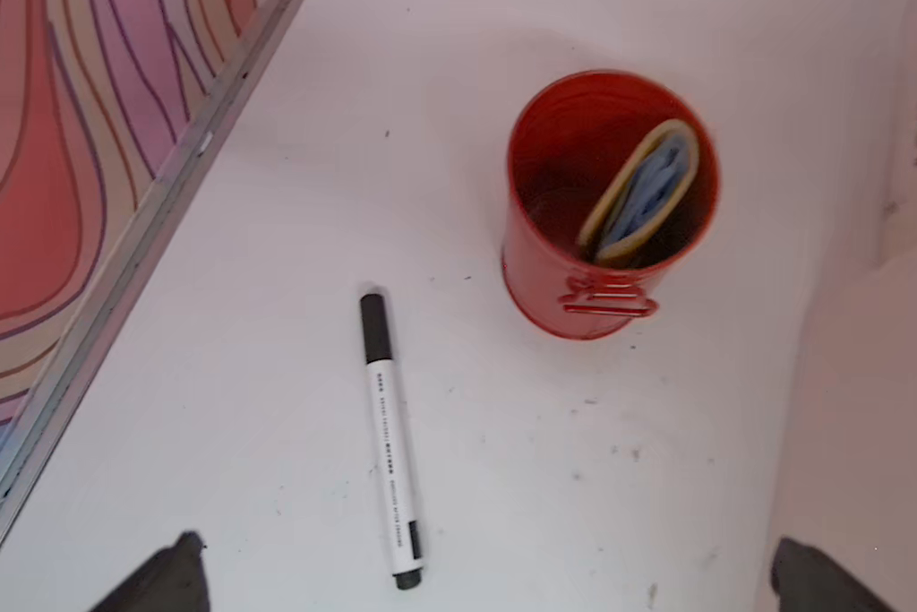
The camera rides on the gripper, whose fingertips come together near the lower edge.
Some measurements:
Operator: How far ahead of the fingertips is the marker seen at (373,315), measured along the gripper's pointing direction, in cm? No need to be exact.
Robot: Approx. 23 centimeters
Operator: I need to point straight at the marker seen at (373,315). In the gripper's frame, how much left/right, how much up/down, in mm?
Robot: Left: 61 millimeters / down: 105 millimeters
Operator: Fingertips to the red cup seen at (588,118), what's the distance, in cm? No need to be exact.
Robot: Approx. 24 centimeters
